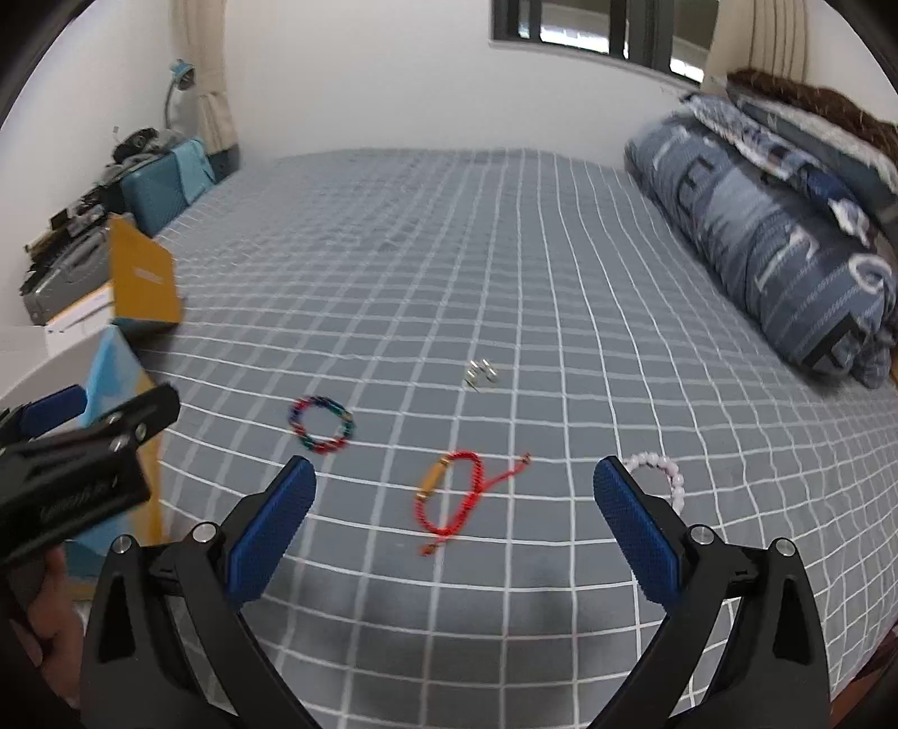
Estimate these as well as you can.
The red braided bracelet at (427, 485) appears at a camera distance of 249 mm.
